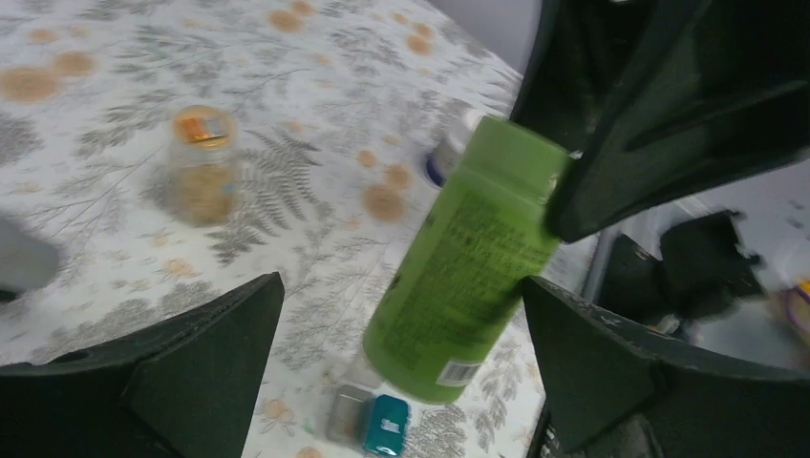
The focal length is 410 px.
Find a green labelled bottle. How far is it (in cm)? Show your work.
Location: (484, 243)
Edge pixels: (401, 390), (544, 139)
Apparent span = √((544 − 401)² + (390 − 139)²) = 289 px
Physical span ≈ 10.0 cm
Depth = focal length × physical span / apparent span = 410 × 10.0 / 289 = 14.2 cm
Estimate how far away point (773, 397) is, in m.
0.049
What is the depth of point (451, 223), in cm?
14.1
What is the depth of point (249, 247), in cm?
34.4
